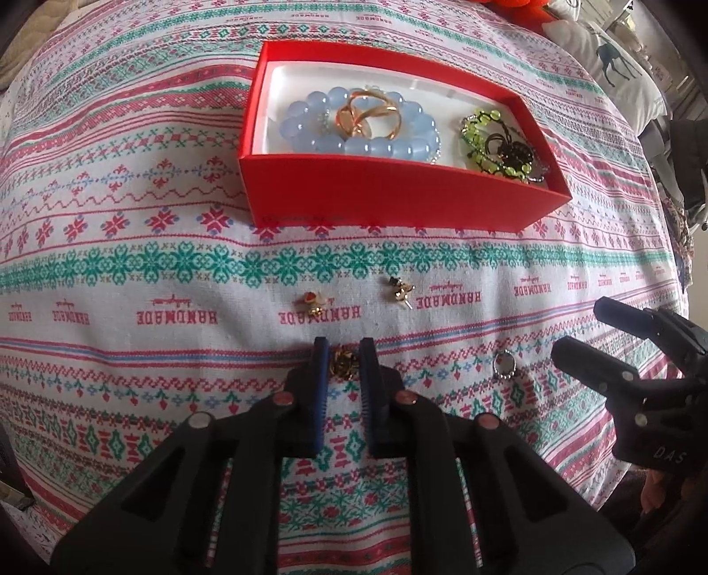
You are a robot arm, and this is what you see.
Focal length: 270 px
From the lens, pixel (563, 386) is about 135 mm away.
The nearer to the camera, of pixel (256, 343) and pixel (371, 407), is pixel (371, 407).
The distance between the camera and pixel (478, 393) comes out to 131 mm.
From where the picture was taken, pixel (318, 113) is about 110 mm away.
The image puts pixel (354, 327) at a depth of 131 mm.
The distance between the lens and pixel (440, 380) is 128 mm.
